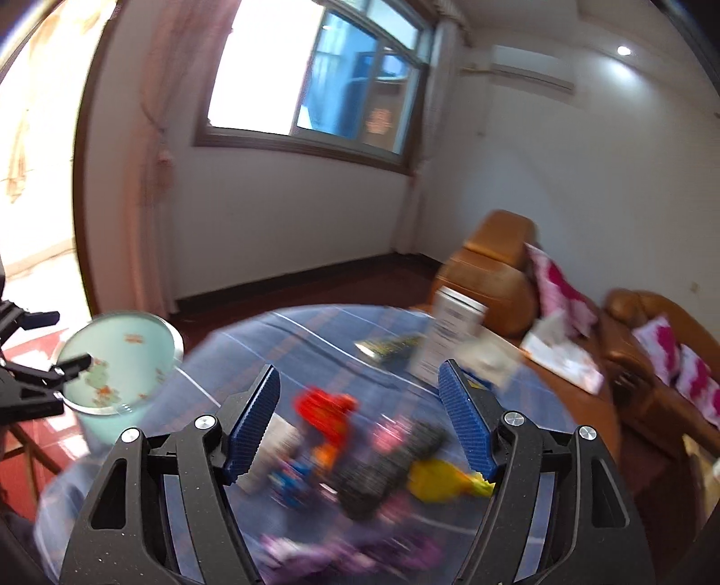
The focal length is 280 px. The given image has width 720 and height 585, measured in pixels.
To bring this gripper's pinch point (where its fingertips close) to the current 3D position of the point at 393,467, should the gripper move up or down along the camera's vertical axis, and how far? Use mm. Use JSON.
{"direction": "down", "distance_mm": 93}

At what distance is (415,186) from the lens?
7.675 ft

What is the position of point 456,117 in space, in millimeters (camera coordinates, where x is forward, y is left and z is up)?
(2151, -964, 1716)

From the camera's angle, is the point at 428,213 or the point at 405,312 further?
the point at 428,213

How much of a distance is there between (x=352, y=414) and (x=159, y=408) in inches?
8.72

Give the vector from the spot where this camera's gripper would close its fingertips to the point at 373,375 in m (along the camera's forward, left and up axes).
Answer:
(0.241, -0.022, -0.073)

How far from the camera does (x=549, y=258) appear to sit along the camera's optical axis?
3.792 ft

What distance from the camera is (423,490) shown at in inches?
8.20

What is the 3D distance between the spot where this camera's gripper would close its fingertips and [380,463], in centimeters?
10.9

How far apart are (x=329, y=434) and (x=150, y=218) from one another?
3.461ft

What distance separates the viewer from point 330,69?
4.286 feet

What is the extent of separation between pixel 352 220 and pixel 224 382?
1.858m

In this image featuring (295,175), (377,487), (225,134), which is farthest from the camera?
(295,175)

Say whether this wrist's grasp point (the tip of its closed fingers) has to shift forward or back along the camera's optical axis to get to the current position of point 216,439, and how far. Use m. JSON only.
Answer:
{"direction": "back", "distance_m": 0.062}

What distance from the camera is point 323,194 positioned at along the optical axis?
1.687 m

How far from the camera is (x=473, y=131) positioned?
2109 mm

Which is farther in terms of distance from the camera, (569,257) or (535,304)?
(569,257)

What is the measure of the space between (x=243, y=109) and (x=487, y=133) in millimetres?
2095

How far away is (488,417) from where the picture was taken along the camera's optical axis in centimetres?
7.4

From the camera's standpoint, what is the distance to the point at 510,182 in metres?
2.053

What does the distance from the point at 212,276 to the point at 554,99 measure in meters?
3.006

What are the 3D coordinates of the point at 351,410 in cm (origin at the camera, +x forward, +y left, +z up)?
(28.4, 0.5, -12.5)

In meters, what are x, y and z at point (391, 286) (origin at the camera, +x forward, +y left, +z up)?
(2.217, -0.278, 0.068)

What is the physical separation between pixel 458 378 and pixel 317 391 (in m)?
0.205

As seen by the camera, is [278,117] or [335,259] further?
[335,259]

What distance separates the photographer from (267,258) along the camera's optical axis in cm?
159.3

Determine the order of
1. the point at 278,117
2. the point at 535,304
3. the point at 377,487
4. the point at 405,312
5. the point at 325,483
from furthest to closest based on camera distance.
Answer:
the point at 278,117
the point at 535,304
the point at 405,312
the point at 325,483
the point at 377,487
